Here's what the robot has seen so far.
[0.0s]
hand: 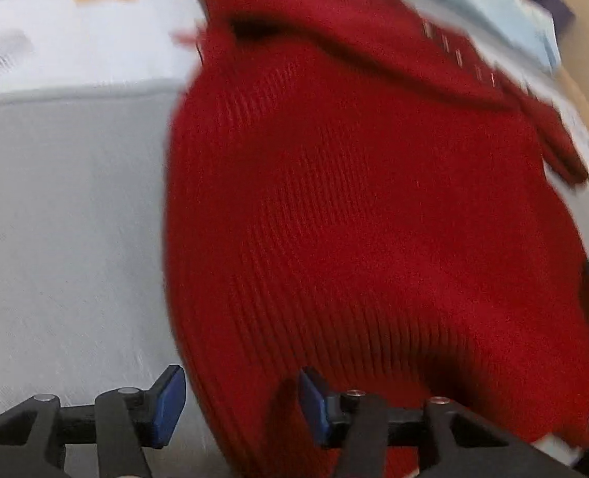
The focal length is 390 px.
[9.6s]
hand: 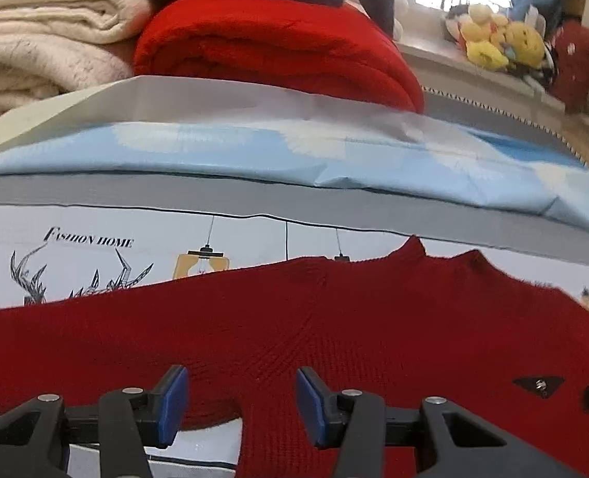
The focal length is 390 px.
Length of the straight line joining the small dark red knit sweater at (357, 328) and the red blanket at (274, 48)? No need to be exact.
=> 51 centimeters.
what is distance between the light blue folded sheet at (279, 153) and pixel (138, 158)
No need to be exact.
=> 23 centimeters.
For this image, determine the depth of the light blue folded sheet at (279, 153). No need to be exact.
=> 63 centimeters.
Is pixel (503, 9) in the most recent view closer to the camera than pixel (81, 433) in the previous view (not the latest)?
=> Nope.
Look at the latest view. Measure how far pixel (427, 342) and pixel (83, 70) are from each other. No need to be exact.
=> 71 centimeters.
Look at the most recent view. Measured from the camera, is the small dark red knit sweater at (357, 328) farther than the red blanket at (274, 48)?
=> Nope.
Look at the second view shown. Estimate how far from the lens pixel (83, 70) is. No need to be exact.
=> 60 centimeters.
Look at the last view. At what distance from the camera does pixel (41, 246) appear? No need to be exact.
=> 41 centimeters.
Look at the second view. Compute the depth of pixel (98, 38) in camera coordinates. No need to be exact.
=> 62 centimeters.
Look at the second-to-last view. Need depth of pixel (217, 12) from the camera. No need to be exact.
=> 29 centimeters.
